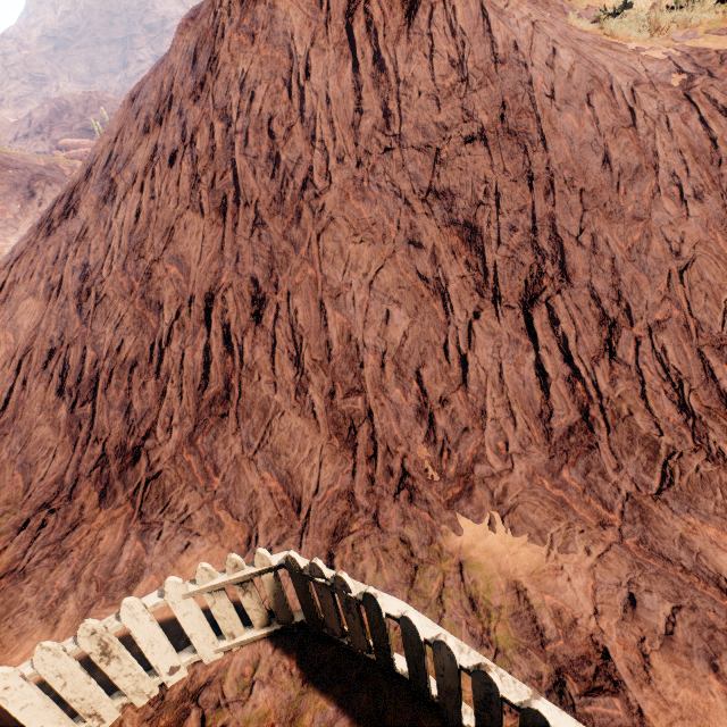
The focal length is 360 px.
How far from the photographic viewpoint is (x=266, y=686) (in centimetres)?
281

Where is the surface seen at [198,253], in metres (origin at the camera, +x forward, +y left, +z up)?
(5.54, 2.52, 1.67)

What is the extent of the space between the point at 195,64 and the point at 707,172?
838 centimetres

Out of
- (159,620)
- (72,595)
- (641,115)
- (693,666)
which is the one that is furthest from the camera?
(641,115)

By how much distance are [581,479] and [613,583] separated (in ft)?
2.98

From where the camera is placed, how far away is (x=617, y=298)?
13.7 feet

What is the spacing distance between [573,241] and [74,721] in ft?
21.0

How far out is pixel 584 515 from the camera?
3.46m

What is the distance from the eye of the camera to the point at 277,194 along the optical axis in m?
5.17

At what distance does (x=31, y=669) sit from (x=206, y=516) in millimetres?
1916

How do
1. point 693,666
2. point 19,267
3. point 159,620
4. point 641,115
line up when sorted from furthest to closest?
point 19,267, point 641,115, point 159,620, point 693,666

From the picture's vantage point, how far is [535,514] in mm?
3564

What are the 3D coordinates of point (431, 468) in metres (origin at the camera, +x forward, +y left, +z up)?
(4.02, -0.75, -1.16)

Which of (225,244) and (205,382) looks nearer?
(205,382)

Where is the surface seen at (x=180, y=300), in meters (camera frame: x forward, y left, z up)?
(5.46, 2.75, 0.95)

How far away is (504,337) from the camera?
4.30 meters

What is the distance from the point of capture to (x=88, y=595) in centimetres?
374

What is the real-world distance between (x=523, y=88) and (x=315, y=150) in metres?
2.76

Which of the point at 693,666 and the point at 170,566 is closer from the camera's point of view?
the point at 693,666

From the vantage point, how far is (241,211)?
5367 mm

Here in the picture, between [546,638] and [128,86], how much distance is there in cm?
9082

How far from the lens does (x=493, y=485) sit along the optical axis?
12.5ft
